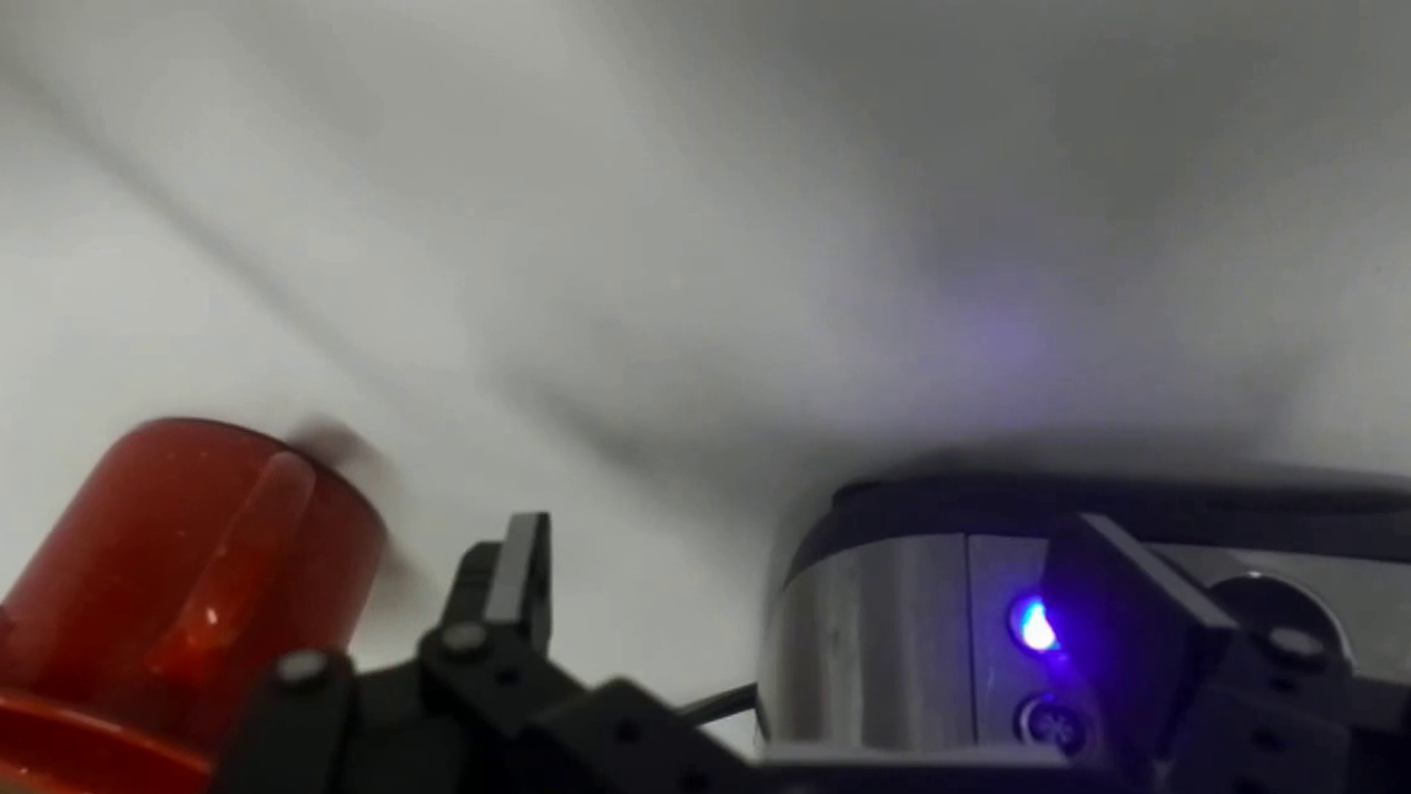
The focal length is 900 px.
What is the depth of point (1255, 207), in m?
0.136
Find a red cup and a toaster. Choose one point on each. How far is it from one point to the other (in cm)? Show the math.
Red cup: at (181, 579), depth ≈ 20.6 cm
Toaster: at (869, 641), depth ≈ 17.2 cm
Gap in the image plane ≈ 14.8 cm
Depth gap = 20.6 - 17.2 = 3.4 cm
Straight-line distance = √(gap in the image plane² + depth gap²) = √(14.8² + 3.4²) = 15.2 cm
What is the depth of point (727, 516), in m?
0.226
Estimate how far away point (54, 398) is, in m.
0.243
